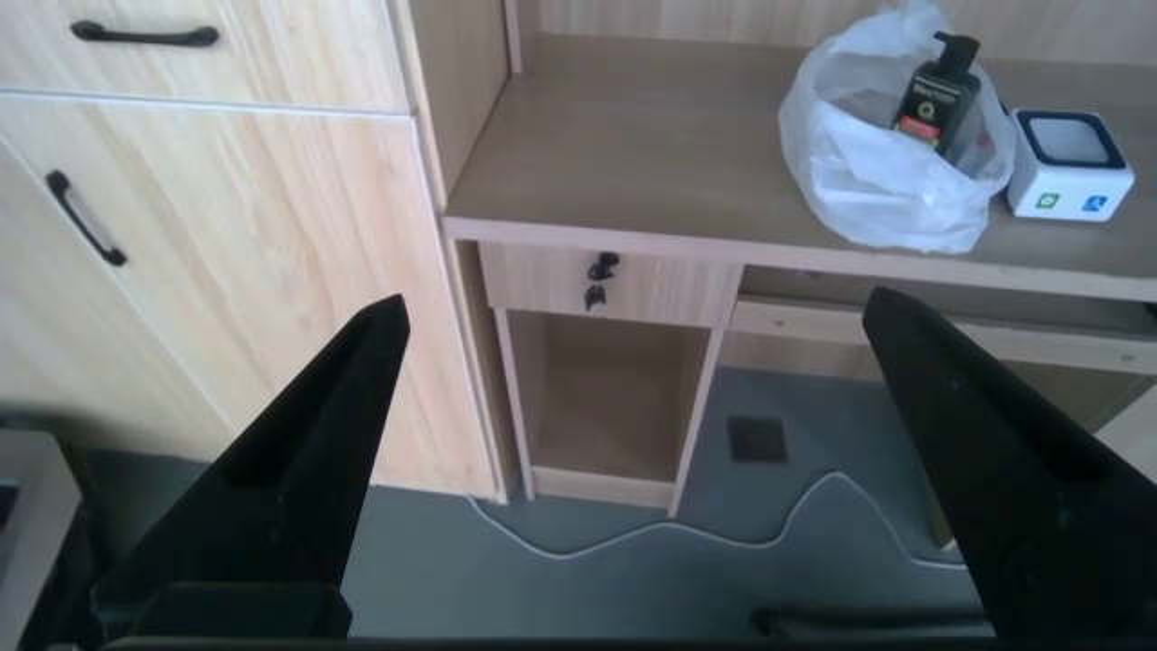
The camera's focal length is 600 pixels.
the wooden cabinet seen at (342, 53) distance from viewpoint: 51 cm
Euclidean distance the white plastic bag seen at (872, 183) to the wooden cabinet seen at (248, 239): 66 cm
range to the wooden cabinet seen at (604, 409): 112 cm
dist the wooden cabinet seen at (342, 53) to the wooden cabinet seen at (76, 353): 71 cm
